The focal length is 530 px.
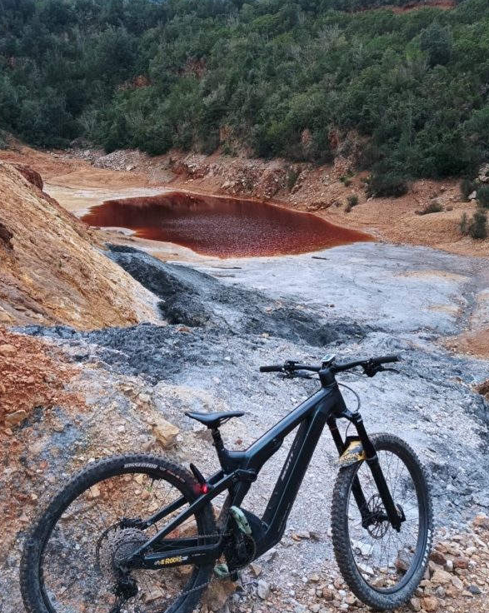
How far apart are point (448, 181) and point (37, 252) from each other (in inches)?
881

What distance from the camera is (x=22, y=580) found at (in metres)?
1.95

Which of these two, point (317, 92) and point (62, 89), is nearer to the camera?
point (317, 92)

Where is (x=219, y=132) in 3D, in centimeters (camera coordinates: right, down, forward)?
(-180, -1261, 3807)

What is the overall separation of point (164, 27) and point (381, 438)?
2256 inches

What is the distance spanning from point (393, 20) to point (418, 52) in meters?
8.99

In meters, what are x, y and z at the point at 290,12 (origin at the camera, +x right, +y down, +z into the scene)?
(3.91, -25.04, 44.68)

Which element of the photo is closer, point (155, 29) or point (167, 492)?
point (167, 492)

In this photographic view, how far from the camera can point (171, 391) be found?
12.5 ft

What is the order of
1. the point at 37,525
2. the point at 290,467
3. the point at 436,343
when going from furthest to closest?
the point at 436,343 → the point at 290,467 → the point at 37,525

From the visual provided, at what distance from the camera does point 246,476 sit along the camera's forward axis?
2237 millimetres

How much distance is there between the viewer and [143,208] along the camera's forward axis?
29.5 metres

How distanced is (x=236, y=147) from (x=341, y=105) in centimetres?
826

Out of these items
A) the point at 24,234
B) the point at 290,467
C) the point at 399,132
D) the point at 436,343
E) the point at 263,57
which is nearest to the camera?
the point at 290,467

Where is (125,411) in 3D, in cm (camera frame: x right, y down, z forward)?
(-69, 60, 310)

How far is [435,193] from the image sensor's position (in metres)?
25.1

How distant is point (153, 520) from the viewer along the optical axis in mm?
2174

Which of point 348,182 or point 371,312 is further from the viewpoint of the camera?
point 348,182

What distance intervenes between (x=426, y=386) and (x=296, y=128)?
97.2 ft

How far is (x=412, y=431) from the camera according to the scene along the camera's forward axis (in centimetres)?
447

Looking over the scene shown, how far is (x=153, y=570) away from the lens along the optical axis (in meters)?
2.20

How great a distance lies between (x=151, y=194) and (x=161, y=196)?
1.16 m

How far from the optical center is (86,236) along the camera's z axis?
36.2ft
